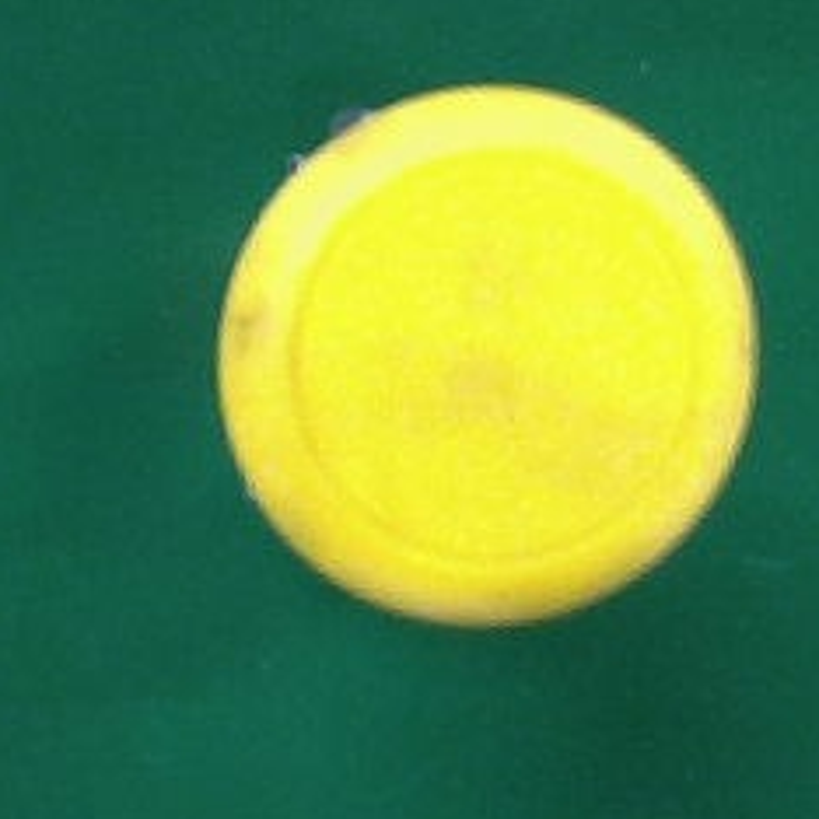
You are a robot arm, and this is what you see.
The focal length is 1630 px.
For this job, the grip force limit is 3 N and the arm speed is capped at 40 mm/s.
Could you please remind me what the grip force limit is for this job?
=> The grip force limit for this job is 3 N.
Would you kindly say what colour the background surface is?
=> The background surface is dark green.
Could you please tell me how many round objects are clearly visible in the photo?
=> There is one round object clearly visible.
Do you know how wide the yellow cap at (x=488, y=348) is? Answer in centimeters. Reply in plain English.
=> Approximately 5.2 centimetres.
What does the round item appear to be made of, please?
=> It appears to be made of plastic.
